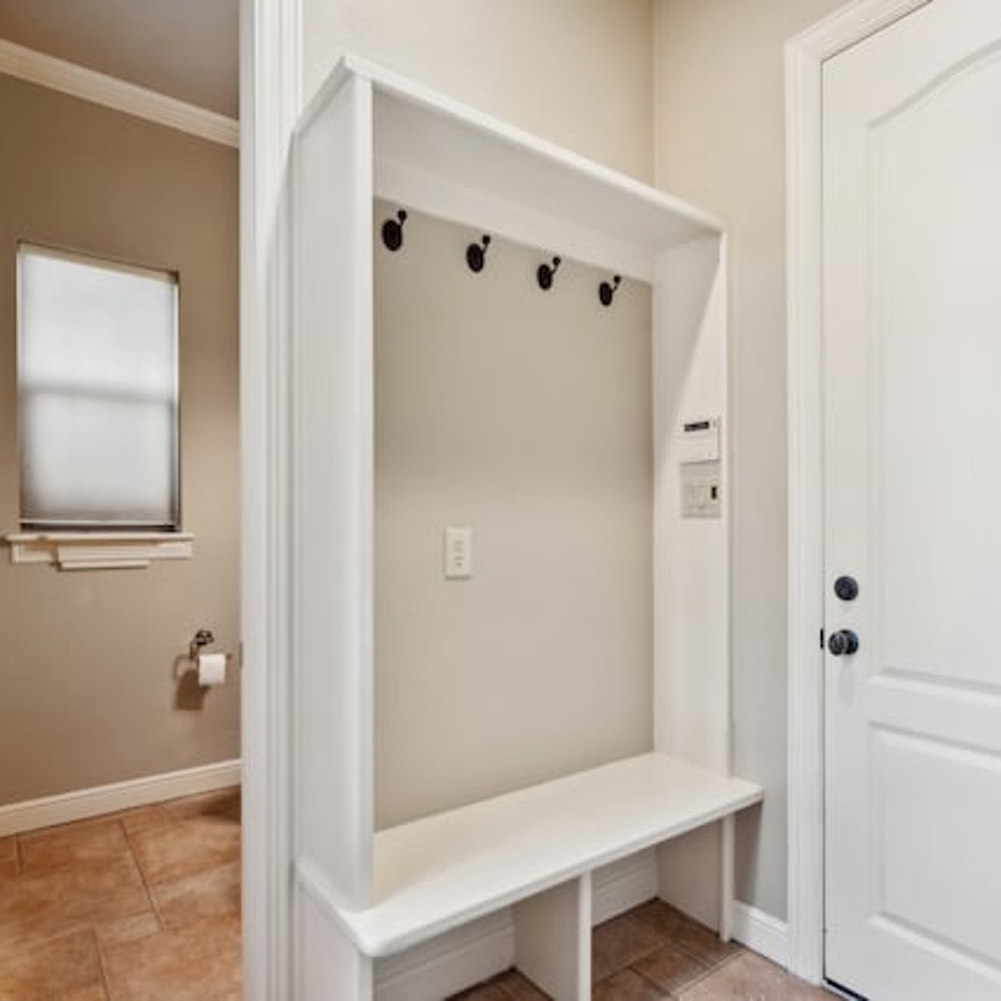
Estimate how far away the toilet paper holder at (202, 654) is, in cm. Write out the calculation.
Opposite edges: (202, 628), (202, 688)
Actual span ≈ 26.0 cm
Span in the image = 688 − 628 = 60 px
Focal length ≈ 730 px
Depth = focal length × actual span / span in the image = 730 × 26.0 / 60 = 316.3 cm
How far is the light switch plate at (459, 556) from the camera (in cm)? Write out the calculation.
Opposite edges: (458, 527), (458, 580)
Actual span ≈ 13.4 cm
Span in the image = 580 − 527 = 53 px
Depth = focal length × actual span / span in the image = 730 × 13.4 / 53 = 184.6 cm
